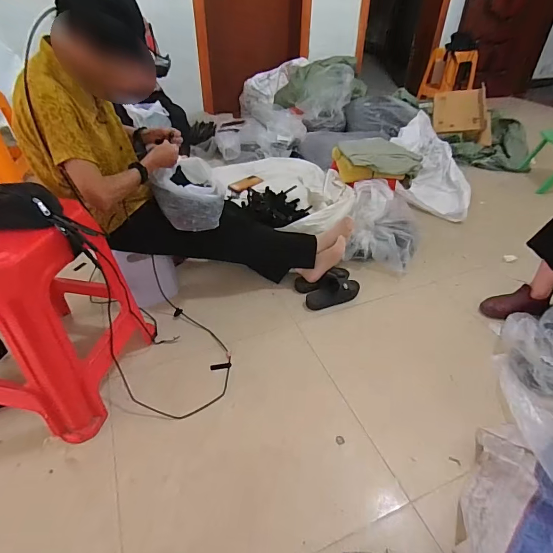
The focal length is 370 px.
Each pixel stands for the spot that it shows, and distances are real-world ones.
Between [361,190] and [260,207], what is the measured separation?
0.409 m

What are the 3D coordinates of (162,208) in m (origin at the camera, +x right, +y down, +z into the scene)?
(-0.347, -0.207, 1.119)

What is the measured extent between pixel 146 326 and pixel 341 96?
6.153ft

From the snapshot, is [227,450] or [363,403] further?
[363,403]

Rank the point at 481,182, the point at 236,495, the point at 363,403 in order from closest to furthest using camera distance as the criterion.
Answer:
the point at 236,495 → the point at 363,403 → the point at 481,182

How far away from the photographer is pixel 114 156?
40.80 inches

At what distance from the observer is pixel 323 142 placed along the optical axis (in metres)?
2.121

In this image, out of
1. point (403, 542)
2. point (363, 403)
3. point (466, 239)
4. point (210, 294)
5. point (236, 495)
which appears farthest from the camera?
point (466, 239)

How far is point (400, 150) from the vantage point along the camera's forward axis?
1646mm

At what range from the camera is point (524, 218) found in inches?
67.54

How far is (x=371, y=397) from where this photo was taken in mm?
1010

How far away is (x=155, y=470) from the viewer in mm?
842

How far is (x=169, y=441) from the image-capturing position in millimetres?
893

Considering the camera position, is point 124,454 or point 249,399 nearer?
point 124,454

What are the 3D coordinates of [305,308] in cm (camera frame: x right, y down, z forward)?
(9.9, 10.9, 124.2)

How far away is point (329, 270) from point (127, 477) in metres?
0.853

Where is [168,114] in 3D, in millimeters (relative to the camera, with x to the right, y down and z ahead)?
(-593, -887, 2020)

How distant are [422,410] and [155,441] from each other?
2.267 ft

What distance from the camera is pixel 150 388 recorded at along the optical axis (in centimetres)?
98.0

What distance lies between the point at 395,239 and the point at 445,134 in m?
1.176

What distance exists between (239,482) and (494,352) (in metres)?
0.824

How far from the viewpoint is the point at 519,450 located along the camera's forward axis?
885mm

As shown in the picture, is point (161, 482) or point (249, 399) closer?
point (161, 482)
